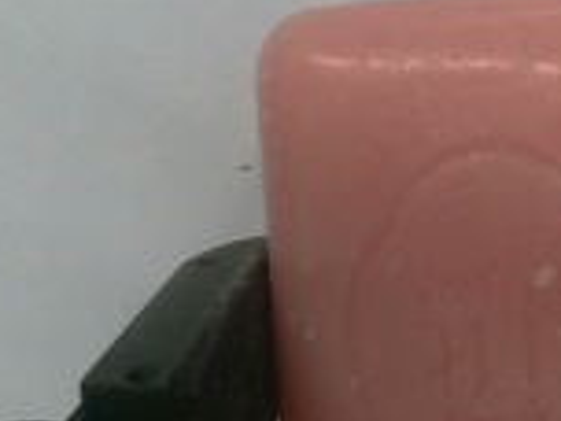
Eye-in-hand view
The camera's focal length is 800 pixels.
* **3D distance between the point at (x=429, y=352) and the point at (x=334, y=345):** 10 millimetres
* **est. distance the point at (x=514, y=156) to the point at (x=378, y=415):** 29 millimetres
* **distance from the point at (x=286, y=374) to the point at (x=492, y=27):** 40 millimetres
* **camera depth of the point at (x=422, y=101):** 75 millimetres
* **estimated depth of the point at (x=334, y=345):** 79 millimetres
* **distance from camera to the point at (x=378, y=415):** 78 millimetres
